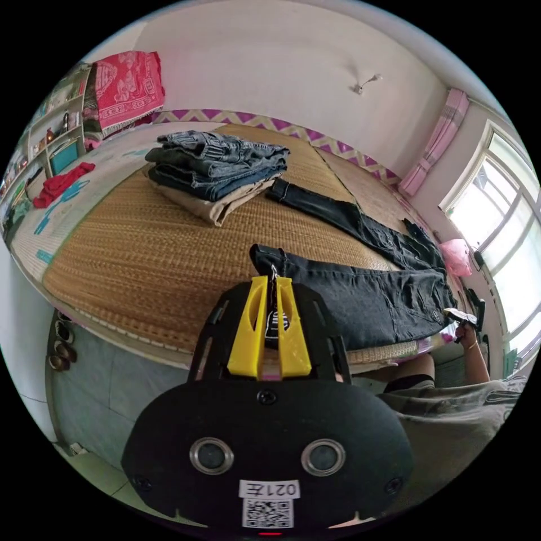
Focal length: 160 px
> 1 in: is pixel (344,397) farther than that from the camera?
Yes.
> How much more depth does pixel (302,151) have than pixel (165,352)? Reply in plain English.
Roughly 43.5 in.
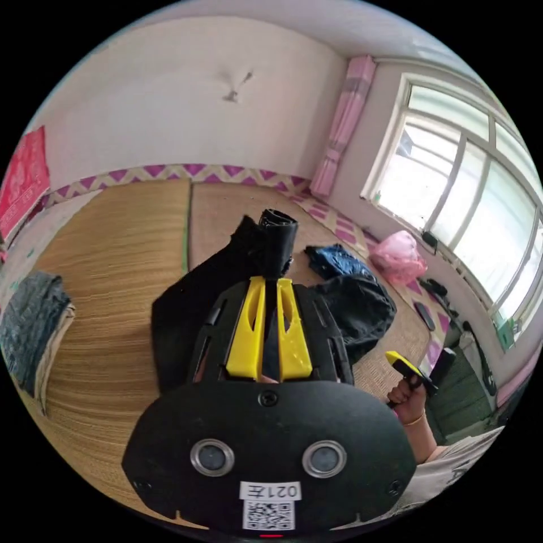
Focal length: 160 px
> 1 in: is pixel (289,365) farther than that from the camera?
Yes.
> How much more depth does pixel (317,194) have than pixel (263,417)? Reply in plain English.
Roughly 98.8 in.
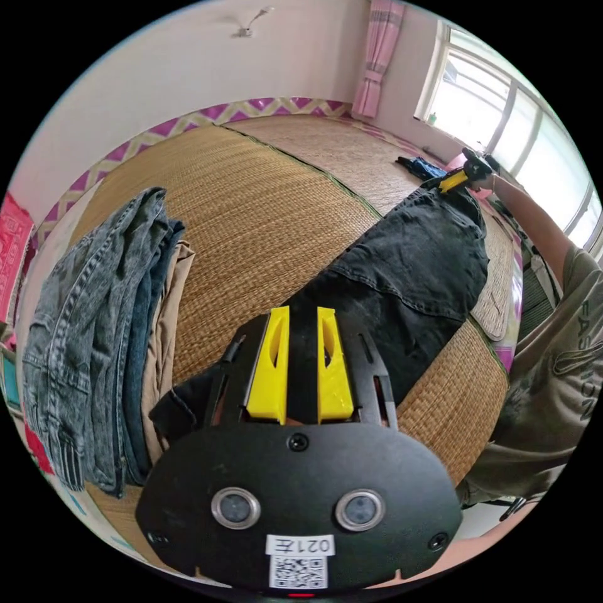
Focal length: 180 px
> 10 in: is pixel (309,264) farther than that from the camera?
Yes.
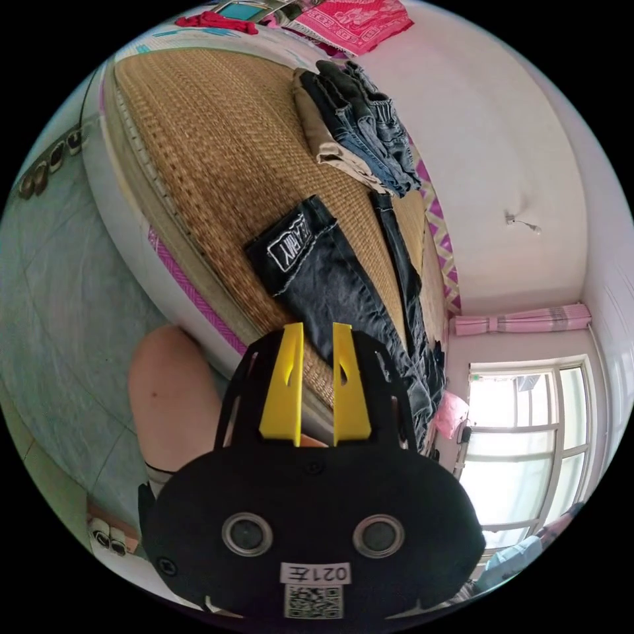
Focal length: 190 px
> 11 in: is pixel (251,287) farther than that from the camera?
No.
